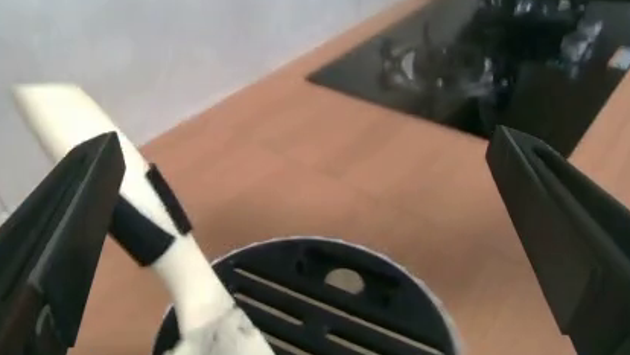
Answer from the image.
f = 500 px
### Which of the two, the spot at <327, 188> or the spot at <365, 105>, is further from the camera?
The spot at <365, 105> is further away.

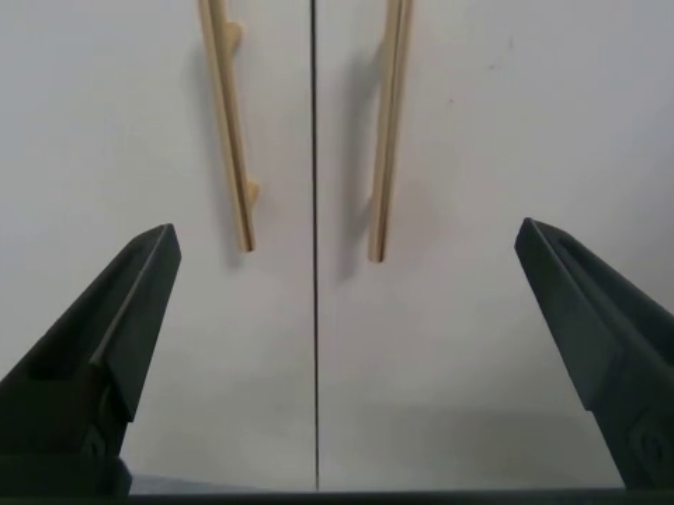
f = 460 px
### Which of the two, the spot at <263, 270> or the spot at <340, 368>, is further from the camera?
The spot at <340, 368> is further away.

